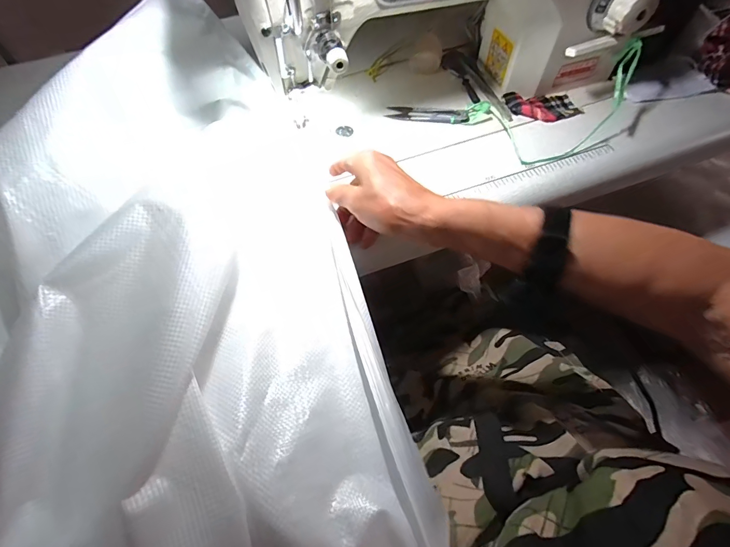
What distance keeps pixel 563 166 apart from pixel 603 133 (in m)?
0.073

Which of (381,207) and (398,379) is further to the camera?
(398,379)

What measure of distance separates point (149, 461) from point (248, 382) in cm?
7.3

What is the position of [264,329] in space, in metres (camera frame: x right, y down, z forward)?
(-0.080, 0.044, 0.301)

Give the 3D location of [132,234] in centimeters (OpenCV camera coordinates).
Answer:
(-16.0, -2.7, 26.0)

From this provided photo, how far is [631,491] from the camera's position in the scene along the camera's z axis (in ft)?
0.689

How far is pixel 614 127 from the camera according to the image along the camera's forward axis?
1.441 ft

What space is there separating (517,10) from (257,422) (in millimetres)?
467

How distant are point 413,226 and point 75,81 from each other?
29.9 centimetres

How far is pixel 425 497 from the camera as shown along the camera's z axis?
0.234 metres

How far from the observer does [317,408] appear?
27.6 cm

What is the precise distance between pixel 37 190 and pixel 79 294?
0.300 feet

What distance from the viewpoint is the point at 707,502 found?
18.6cm

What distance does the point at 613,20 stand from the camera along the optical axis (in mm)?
383

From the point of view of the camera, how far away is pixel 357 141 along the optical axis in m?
0.455

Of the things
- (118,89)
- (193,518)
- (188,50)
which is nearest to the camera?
(193,518)

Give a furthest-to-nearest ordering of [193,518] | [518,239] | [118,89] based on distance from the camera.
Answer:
[118,89], [518,239], [193,518]

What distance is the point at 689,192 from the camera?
23.34 inches

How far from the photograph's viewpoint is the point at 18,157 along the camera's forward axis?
10.48 inches

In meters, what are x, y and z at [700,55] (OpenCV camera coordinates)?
(0.408, -0.266, 0.458)

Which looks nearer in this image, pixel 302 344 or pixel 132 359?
pixel 132 359

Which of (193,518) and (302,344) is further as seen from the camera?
(302,344)

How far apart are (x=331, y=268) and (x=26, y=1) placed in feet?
6.588
